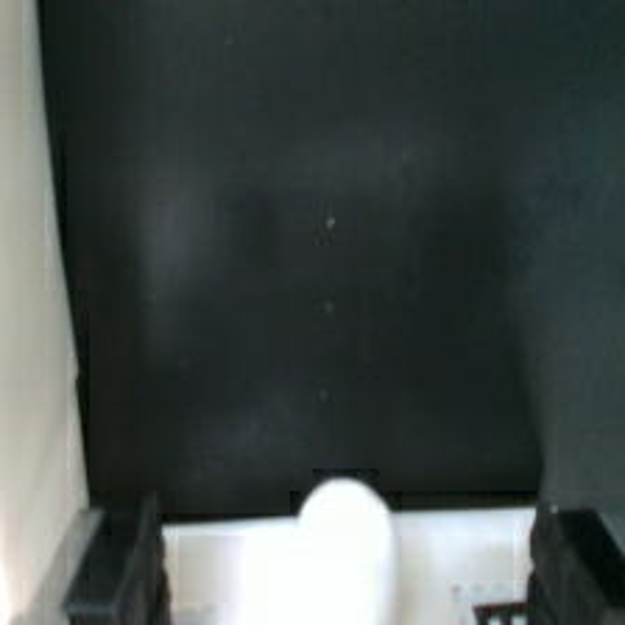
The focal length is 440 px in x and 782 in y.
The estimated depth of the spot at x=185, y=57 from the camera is 80 mm.
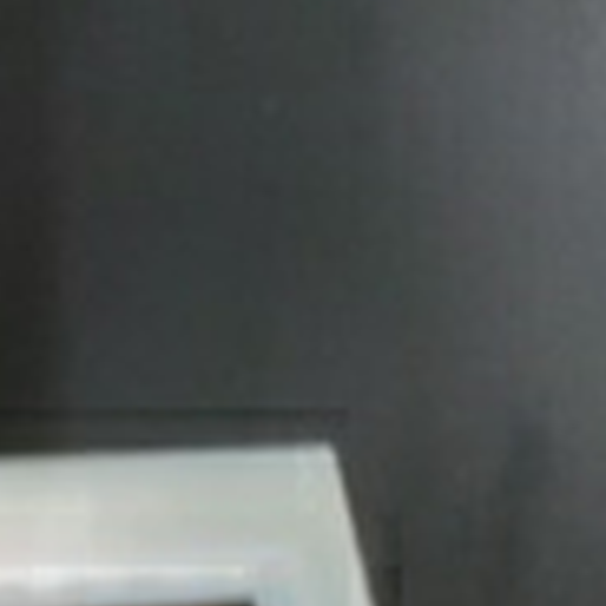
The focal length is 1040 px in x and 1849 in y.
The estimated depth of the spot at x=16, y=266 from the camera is 122 mm.
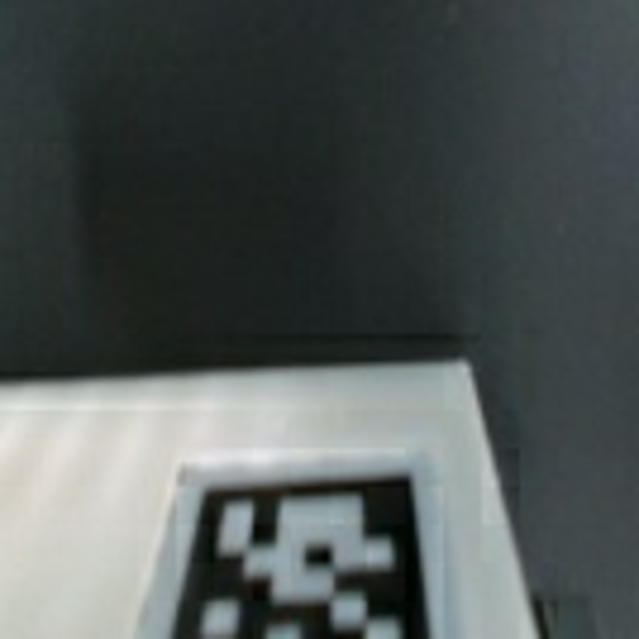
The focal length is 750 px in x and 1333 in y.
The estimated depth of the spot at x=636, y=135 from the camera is 83 mm.
